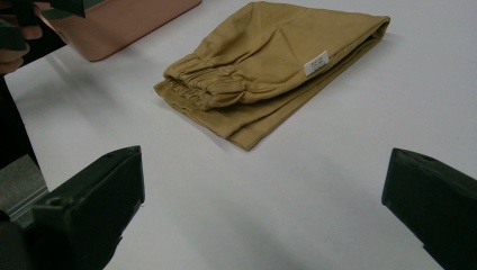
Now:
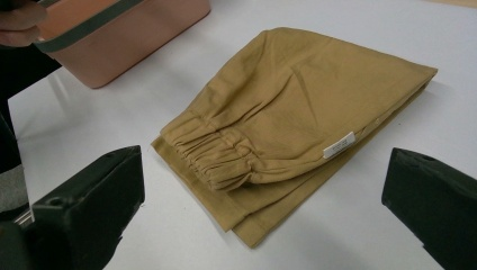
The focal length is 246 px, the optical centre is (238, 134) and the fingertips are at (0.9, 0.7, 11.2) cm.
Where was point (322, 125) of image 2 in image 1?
[302, 61]
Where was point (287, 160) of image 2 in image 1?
[275, 84]
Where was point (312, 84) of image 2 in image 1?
[292, 37]
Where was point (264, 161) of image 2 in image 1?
[256, 84]
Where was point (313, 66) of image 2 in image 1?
[293, 25]
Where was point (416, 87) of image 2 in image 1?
[375, 26]
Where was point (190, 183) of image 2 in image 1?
[191, 112]
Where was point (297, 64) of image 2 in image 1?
[280, 24]
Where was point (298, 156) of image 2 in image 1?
[284, 81]
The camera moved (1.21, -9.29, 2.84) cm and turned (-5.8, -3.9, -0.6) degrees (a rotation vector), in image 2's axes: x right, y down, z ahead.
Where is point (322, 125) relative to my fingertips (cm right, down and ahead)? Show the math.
Same point in image 1: (302, 61)
Lens distortion: small
With the camera's turn undone = (302, 61) rotated by (5.8, 3.9, 0.6) degrees = (324, 32)
Parallax in y = 32 − 125 = -93 px
Pixels from centre = 32 − 134 = -102 px
Depth = (focal length × move down − pixels from centre × move ahead) ÷ parallax = (246 × (-9.29) − (-102) × 2.84) ÷ (-93) = (-2285.34 − (-289.68)) ÷ (-93) = -1995.66 ÷ (-93) = 21.5 cm
Right of the camera = (x − centre x) × depth ÷ focal length = (322 − 238) × 21.5 ÷ 246 = 7.3 cm
Down from the camera = (y − centre y) × depth ÷ focal length = (125 − 134) × 21.5 ÷ 246 = -0.8 cm
Offset = (right, down, depth) − fingertips = (7.3, -0.8, 21.5) − (0.9, 0.7, 11.2) = (6.4, -1.5, 10.3) cm
If I closed now, would that point be between the fingertips? no
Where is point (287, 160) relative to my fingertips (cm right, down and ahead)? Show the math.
Same point in image 1: (275, 84)
Lens distortion: small
With the camera's turn undone = (275, 84) rotated by (5.8, 3.9, 0.6) degrees = (294, 57)
Parallax in y = 57 − 160 = -103 px
Pixels from centre = 57 − 134 = -77 px
Depth = (focal length × move down − pixels from centre × move ahead) ÷ parallax = (246 × (-9.29) − (-77) × 2.84) ÷ (-103) = (-2285.34 − (-218.68)) ÷ (-103) = -2066.66 ÷ (-103) = 20.1 cm
Right of the camera = (x − centre x) × depth ÷ focal length = (287 − 238) × 20.1 ÷ 246 = 4.0 cm
Down from the camera = (y − centre y) × depth ÷ focal length = (160 − 134) × 20.1 ÷ 246 = 2.1 cm
Offset = (right, down, depth) − fingertips = (4.0, 2.1, 20.1) − (0.9, 0.7, 11.2) = (3.1, 1.4, 8.9) cm
If I closed now, would that point be between the fingertips? no
